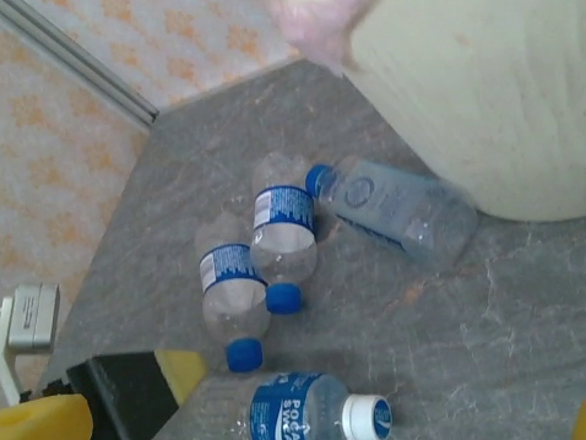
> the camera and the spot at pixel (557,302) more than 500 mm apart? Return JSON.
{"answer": false}
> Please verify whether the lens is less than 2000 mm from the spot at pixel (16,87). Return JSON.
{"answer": true}
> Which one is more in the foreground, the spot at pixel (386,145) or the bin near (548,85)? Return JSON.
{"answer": "bin near (548,85)"}
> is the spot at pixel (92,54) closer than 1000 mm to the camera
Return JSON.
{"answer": true}
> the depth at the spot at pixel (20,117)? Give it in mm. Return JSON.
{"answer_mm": 764}
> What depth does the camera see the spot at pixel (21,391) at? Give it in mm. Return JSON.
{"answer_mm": 293}
